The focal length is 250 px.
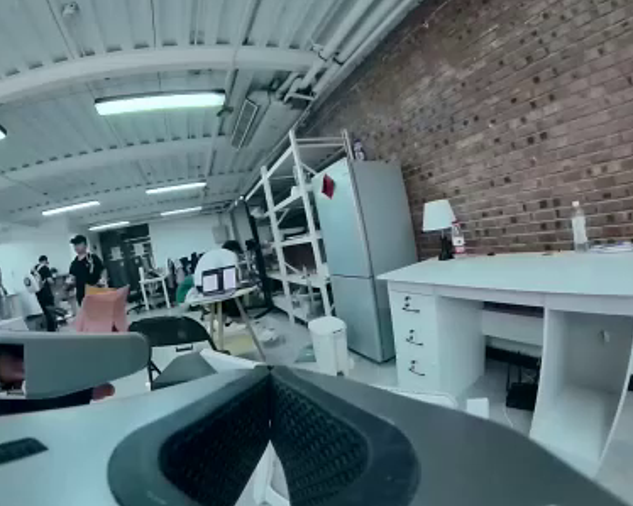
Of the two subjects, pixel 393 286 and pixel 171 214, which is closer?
pixel 393 286

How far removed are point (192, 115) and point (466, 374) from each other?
3.825 m

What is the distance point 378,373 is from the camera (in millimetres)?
1735

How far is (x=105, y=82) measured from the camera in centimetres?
163.3

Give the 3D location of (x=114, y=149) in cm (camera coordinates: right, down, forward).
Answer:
(-290.8, -152.5, 283.0)

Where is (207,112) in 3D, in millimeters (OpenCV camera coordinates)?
(-1380, -1856, 2853)

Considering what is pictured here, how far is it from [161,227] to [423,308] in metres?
4.391

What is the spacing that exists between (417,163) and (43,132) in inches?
159.89

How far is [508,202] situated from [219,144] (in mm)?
3762

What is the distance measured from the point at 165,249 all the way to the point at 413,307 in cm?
421.8

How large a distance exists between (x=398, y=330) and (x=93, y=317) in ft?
9.686

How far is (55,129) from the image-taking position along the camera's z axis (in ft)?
6.133

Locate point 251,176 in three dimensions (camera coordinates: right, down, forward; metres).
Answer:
(-1.281, -1.536, 4.848)

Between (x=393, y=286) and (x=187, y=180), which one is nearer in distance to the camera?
(x=393, y=286)

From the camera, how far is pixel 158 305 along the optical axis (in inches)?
161.19

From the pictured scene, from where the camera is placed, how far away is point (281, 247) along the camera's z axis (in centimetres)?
306.8

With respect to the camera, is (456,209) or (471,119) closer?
(471,119)

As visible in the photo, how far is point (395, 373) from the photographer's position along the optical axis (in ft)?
5.575

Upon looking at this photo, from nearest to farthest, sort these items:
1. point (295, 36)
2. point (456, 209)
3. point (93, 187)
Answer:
point (456, 209) < point (295, 36) < point (93, 187)

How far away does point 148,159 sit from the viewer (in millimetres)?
3437

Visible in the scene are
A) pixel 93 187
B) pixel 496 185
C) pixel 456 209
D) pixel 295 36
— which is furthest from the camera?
pixel 93 187

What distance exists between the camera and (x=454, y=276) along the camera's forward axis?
3.810 feet

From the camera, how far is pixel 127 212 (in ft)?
12.958
